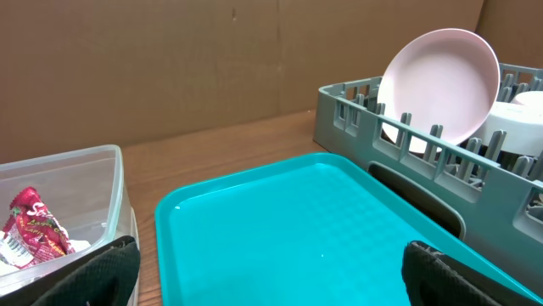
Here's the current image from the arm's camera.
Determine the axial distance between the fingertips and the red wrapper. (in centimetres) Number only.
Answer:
11.7
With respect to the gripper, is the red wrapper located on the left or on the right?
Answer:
left
